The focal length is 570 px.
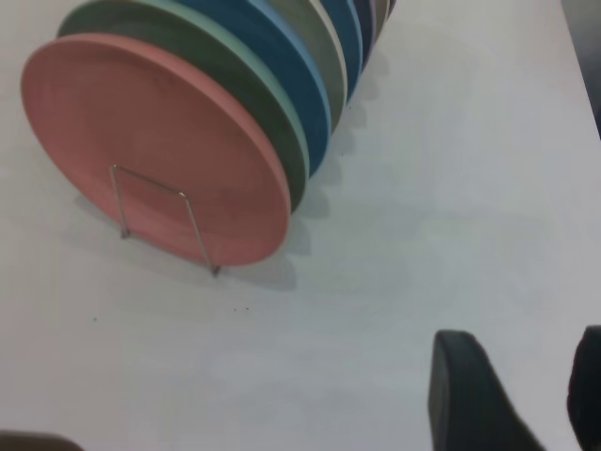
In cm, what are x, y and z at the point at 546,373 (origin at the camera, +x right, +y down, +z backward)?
(18.8, 10.7, -43.2)

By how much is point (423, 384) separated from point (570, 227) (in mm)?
201

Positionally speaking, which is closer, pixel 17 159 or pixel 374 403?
pixel 374 403

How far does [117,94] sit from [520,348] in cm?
34.3

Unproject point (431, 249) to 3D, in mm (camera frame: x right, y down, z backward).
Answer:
(115, 16, -484)

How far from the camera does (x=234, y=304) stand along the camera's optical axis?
0.450 meters

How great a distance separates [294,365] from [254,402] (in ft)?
0.132

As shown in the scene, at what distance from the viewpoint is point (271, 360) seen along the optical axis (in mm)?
428

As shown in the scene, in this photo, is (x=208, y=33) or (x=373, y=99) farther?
(x=373, y=99)

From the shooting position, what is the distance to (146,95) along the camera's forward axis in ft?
1.132

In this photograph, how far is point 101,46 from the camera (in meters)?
0.317

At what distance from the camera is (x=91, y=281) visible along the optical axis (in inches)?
17.93

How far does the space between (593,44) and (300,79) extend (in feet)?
1.837

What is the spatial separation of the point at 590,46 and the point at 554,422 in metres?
0.538

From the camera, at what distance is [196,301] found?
1.478 feet

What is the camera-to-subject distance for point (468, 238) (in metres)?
0.491

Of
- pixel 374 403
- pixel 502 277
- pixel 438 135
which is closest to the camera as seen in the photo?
pixel 374 403

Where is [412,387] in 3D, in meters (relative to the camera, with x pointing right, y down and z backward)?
(0.086, 0.116, -0.422)

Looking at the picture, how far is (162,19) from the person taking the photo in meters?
0.332

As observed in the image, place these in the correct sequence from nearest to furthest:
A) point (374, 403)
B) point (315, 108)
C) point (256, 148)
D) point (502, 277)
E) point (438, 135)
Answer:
point (256, 148)
point (315, 108)
point (374, 403)
point (502, 277)
point (438, 135)

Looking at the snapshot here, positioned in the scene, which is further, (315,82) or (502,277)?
(502,277)

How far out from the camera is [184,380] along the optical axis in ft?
1.370

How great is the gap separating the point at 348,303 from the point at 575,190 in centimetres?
24.1
